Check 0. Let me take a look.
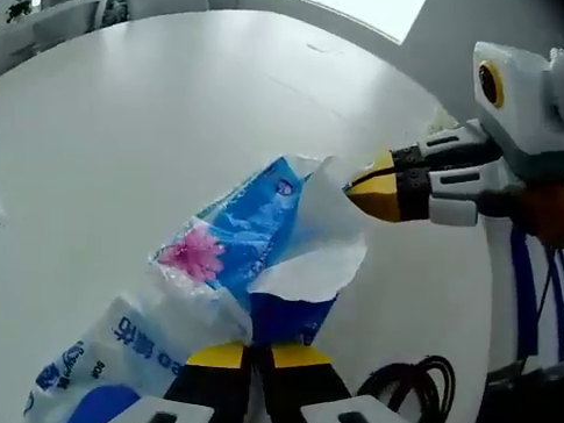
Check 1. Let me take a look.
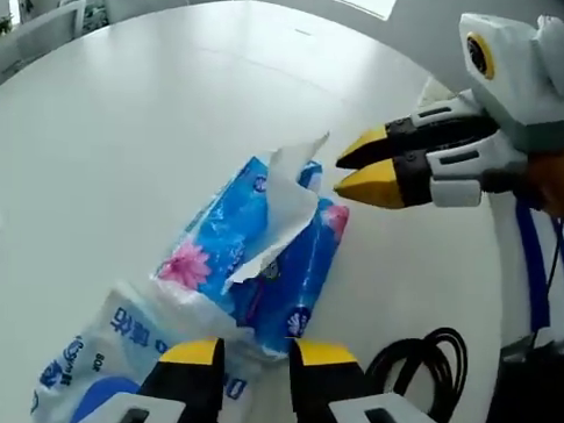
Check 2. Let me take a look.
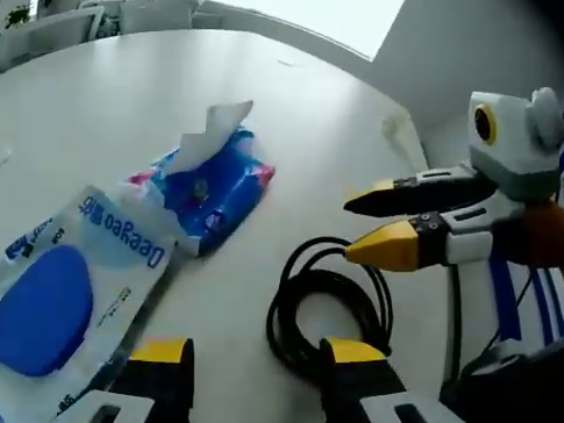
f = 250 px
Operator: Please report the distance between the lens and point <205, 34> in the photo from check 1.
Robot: 46.5 centimetres
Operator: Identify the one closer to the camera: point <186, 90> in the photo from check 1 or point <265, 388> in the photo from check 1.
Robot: Point <265, 388> in the photo from check 1
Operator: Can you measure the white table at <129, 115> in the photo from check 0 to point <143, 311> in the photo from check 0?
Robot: 24.7 centimetres
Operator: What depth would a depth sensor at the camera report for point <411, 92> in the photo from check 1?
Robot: 51.1 centimetres
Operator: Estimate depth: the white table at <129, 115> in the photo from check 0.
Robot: 25.3 centimetres
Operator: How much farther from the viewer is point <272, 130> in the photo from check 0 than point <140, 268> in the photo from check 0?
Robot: 13.5 centimetres
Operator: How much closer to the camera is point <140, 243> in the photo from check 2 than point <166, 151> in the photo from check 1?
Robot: 7.1 centimetres
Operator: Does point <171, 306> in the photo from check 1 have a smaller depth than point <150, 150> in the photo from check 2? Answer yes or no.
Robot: Yes
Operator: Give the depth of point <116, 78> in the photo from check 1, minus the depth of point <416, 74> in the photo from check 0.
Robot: -114.8 centimetres
